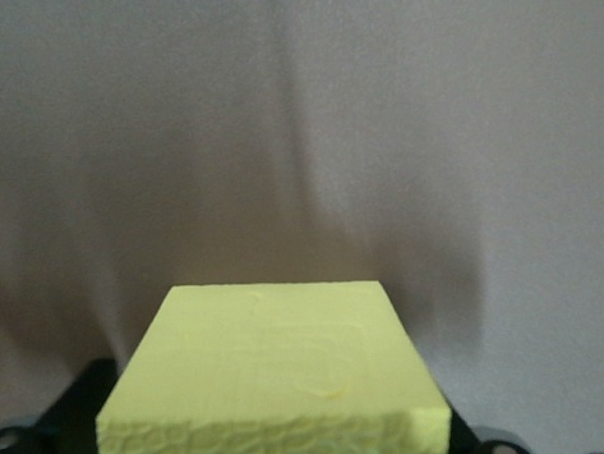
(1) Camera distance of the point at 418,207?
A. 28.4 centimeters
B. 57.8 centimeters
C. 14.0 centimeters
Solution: C.
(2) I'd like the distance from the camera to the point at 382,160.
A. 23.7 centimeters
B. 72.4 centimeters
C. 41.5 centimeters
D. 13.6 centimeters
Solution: D.
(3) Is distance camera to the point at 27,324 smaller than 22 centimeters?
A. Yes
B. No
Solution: A.
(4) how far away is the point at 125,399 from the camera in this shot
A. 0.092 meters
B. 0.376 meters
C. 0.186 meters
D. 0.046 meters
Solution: A.
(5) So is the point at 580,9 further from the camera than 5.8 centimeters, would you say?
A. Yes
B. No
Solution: A.
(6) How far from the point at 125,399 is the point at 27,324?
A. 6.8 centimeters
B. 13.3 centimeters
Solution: A.
